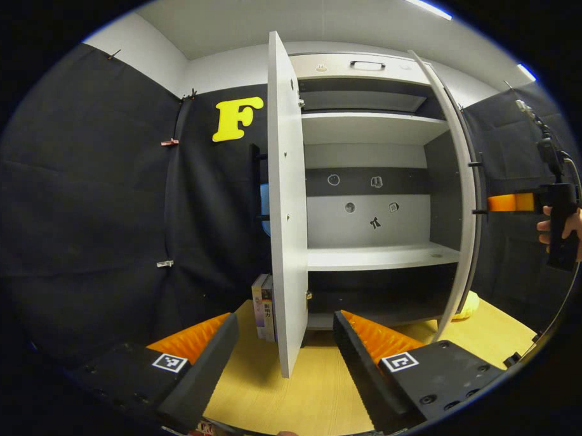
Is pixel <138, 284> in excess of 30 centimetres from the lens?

yep

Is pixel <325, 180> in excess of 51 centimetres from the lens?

yep

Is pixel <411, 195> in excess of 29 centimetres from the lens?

yep

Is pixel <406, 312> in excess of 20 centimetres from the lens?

yep

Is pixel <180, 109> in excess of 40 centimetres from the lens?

yep

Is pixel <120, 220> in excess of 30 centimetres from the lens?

yep

